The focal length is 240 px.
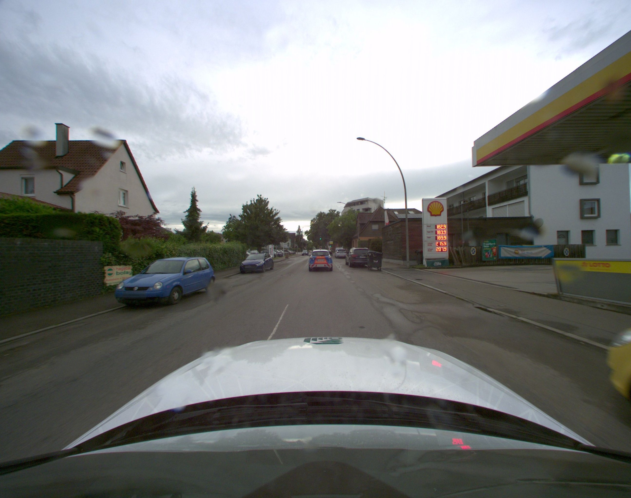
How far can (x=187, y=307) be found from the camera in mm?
6934

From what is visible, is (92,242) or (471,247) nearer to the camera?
(92,242)

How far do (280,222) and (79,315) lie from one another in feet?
88.5

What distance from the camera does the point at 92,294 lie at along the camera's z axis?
8268mm

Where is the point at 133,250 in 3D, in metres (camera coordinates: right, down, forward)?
(-7.83, 0.11, 9.92)

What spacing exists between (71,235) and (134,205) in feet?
47.8

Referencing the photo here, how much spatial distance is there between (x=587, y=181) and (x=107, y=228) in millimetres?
32727

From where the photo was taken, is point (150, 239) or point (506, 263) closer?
point (150, 239)

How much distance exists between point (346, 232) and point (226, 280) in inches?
1550

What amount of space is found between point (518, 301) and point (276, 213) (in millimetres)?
28595

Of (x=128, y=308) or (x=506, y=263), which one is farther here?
(x=506, y=263)

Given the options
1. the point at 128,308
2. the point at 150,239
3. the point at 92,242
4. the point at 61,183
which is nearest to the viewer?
the point at 128,308

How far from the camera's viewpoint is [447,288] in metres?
8.98

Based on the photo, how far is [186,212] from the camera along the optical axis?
18787 mm

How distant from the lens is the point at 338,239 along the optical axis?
52.2 m

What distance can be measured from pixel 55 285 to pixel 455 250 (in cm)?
2056

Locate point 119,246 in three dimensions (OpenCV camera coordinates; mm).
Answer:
(-8053, -60, 9499)

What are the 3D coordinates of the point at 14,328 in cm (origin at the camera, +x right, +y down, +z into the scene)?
(-660, 173, 511)

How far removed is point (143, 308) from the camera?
6.94 m

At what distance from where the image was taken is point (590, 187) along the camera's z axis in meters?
19.9

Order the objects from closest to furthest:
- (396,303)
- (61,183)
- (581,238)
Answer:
(396,303) < (61,183) < (581,238)

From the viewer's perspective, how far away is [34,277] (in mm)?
6570

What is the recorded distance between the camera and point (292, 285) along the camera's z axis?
1047cm
